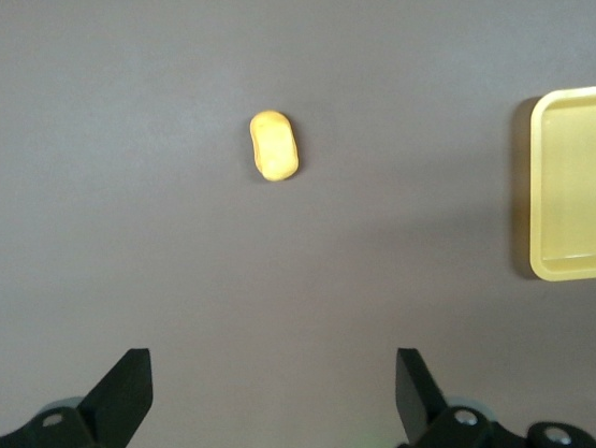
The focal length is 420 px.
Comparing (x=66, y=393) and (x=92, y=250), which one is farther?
(x=66, y=393)

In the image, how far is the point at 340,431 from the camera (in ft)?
2.162

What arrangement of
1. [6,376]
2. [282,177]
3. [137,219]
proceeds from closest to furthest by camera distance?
[282,177] < [137,219] < [6,376]

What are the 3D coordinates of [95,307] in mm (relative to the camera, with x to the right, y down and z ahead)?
(-308, 127, 632)

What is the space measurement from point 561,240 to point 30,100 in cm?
77.5

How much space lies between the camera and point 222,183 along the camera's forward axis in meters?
0.589

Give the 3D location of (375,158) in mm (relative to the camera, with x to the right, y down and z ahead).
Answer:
(108, -91, 578)

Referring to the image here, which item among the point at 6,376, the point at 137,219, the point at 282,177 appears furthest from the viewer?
the point at 6,376

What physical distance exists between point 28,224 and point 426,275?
58.9cm

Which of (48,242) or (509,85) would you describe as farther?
(48,242)

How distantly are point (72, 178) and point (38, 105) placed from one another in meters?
0.109

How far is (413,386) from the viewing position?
125mm

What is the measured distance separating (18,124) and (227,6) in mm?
334

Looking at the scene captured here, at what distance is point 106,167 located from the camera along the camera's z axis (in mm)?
589

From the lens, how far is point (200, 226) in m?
0.602

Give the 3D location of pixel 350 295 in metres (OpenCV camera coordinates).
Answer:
(0.078, 0.106, 0.617)

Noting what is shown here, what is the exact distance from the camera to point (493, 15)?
1.763ft

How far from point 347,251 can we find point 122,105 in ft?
1.230

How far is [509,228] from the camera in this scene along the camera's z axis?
59.1cm

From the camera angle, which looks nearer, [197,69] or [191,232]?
[197,69]

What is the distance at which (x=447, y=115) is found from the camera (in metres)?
0.564

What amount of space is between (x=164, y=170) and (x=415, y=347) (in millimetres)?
452

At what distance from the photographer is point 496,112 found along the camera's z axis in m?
0.561
